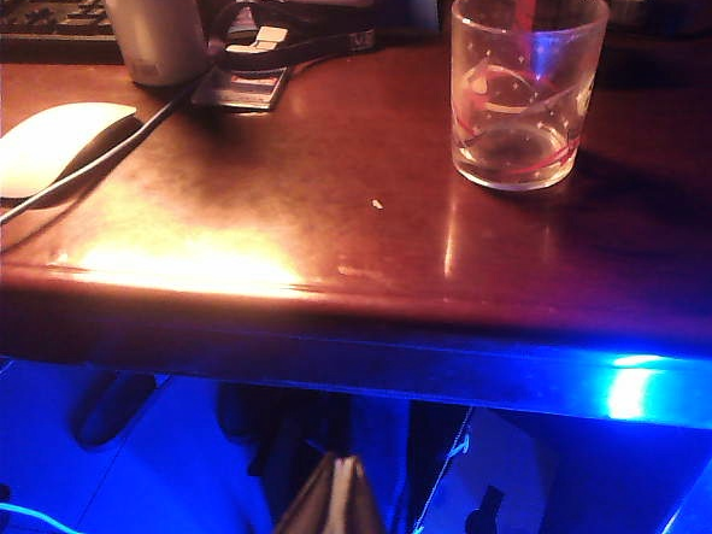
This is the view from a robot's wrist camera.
What does the arm have to do, in the gripper's frame, to bring its fingertips to the cup at pixel (525, 39) in m?
Answer:
Right: 0.068 meters, up: 0.039 meters, forward: 0.209 meters
